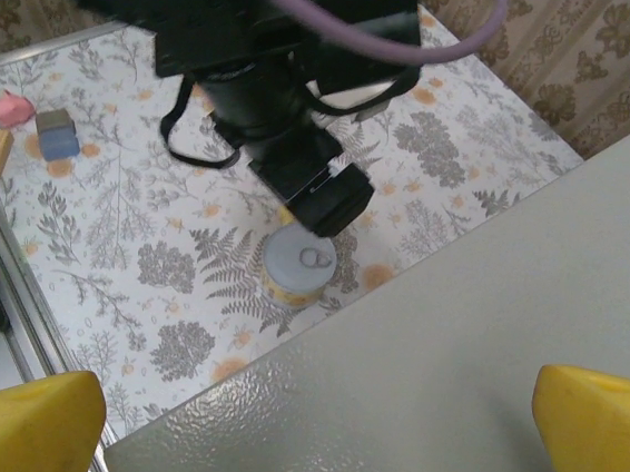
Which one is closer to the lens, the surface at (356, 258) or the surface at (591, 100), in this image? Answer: the surface at (356, 258)
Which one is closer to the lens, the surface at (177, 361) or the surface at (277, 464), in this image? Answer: the surface at (277, 464)
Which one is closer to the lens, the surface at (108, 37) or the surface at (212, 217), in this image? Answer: the surface at (212, 217)
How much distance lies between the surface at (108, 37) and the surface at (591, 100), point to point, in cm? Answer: about 69.4 cm
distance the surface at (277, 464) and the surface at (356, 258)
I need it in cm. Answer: about 41.8 cm
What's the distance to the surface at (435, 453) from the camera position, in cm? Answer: about 10.7 cm
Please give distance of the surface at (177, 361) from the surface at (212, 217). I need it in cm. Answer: about 16.4 cm
